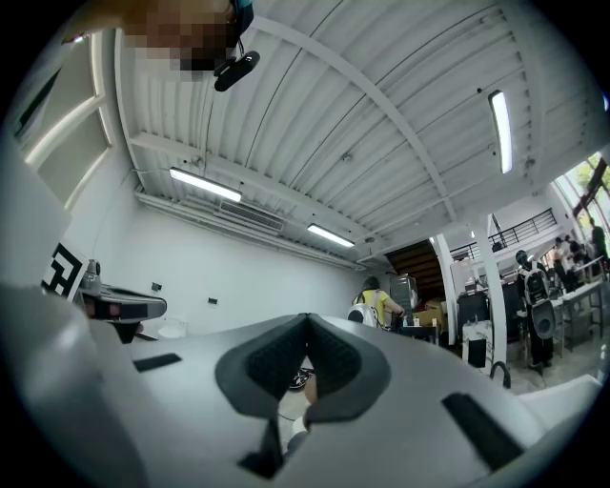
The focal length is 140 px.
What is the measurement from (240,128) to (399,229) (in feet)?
11.832

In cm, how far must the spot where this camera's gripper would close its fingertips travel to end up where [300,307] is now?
367.5

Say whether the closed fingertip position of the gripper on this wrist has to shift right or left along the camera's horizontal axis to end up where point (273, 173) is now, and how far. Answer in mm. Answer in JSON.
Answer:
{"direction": "left", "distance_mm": 522}

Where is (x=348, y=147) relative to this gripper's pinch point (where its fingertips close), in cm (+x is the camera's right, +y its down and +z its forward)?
(50.6, -124.9, 144.2)

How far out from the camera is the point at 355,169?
182.8 cm

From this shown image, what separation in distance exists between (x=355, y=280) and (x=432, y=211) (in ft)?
10.783

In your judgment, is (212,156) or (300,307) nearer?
(212,156)

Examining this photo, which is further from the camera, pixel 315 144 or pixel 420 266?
pixel 420 266

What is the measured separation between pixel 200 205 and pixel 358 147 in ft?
9.971

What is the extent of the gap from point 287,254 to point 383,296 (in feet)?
8.811

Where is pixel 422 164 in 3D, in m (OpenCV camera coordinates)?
(1.605, -1.114, 1.541)

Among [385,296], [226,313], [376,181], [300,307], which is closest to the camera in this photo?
[385,296]

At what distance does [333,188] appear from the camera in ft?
7.191

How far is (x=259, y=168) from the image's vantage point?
6.341ft

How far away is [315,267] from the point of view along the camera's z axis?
4107 mm

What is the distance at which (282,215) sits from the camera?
9.095 ft

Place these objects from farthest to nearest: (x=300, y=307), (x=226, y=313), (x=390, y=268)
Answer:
(x=390, y=268)
(x=300, y=307)
(x=226, y=313)

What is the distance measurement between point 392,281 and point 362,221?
1811mm

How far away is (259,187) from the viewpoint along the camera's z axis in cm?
202.5

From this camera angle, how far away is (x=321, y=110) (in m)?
1.181

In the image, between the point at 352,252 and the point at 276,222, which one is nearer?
the point at 276,222

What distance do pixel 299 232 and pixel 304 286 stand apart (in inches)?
56.29

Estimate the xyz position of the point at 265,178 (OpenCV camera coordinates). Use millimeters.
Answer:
(-650, -996, 2037)

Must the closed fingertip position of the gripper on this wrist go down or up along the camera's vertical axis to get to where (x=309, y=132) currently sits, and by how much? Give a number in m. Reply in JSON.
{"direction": "up", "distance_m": 1.348}

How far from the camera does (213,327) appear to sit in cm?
228.9

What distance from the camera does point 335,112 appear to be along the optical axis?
3.932 ft

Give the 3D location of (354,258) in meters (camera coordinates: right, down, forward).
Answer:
(1.489, 0.484, 4.508)
